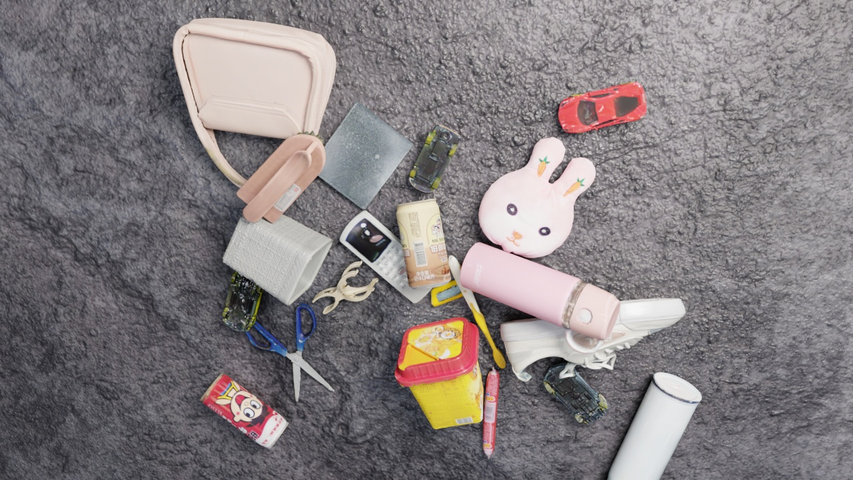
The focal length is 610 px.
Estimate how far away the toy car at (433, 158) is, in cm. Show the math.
Opposite edges: (449, 128), (418, 190)
Actual size parallel to the image plane ≈ 9.2 cm
Apparent size = √((449 - 418)² + (190 - 128)²) = 69 px
Distance = focal length × actual size / apparent size = 610 × 9.2 / 69 = 81.3 cm
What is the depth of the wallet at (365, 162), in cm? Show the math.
Opposite edges: (386, 122), (335, 190)
Actual size parallel to the image plane ≈ 11.5 cm
Apparent size = √((386 - 335)² + (190 - 122)²) = 85 px
Distance = focal length × actual size / apparent size = 610 × 11.5 / 85 = 82.5 cm
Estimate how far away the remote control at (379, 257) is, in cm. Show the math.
Opposite edges: (349, 222), (429, 291)
Actual size parallel to the image plane ≈ 15.0 cm
Apparent size = √((429 - 349)² + (291 - 222)²) = 106 px
Distance = focal length × actual size / apparent size = 610 × 15.0 / 106 = 86.3 cm
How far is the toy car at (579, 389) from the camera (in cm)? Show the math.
Opposite edges: (549, 368), (599, 418)
Actual size parallel to the image plane ≈ 10.2 cm
Apparent size = √((599 - 549)² + (418 - 368)²) = 71 px
Distance = focal length × actual size / apparent size = 610 × 10.2 / 71 = 87.6 cm
